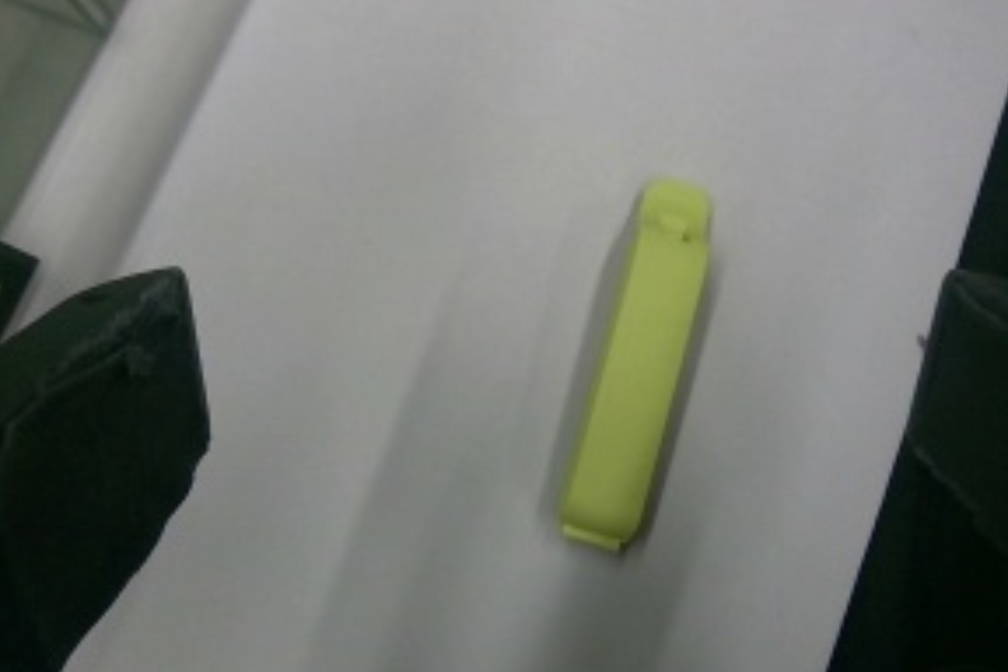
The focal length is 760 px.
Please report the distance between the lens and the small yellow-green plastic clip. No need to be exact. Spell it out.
thirteen centimetres
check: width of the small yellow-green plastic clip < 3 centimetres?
yes
